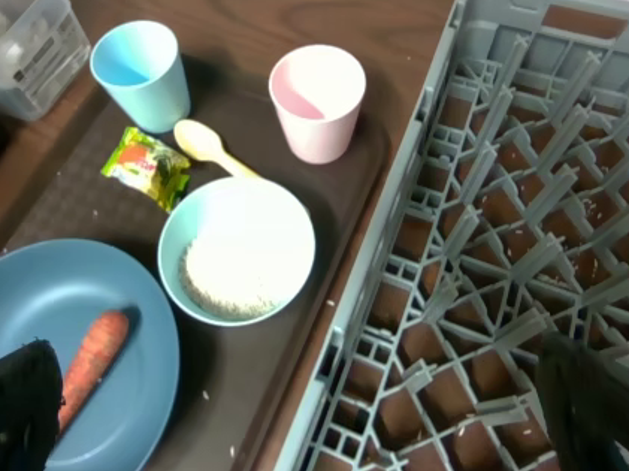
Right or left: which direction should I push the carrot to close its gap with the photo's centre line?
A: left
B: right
B: right
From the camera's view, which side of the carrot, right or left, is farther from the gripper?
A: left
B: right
A: left
